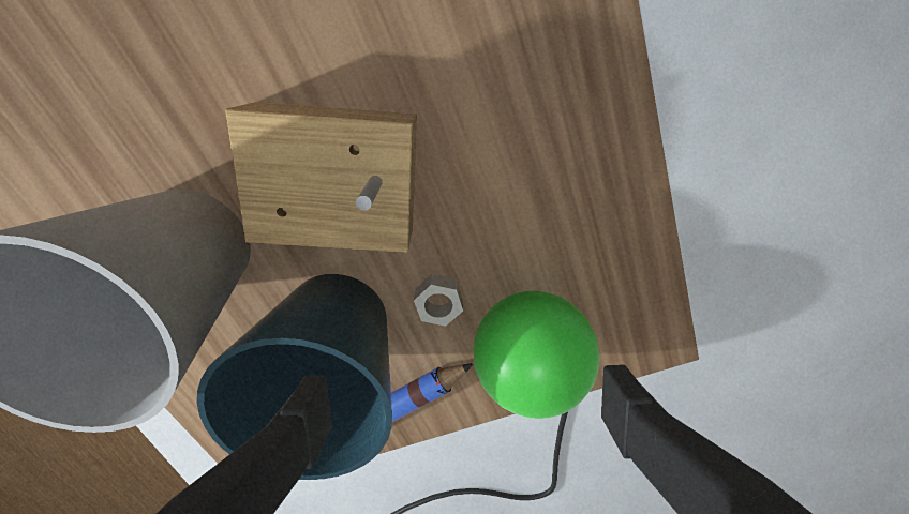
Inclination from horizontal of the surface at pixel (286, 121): 0 degrees
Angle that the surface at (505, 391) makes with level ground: 37 degrees
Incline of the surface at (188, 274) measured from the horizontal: 82 degrees
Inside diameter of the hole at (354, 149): 5 mm
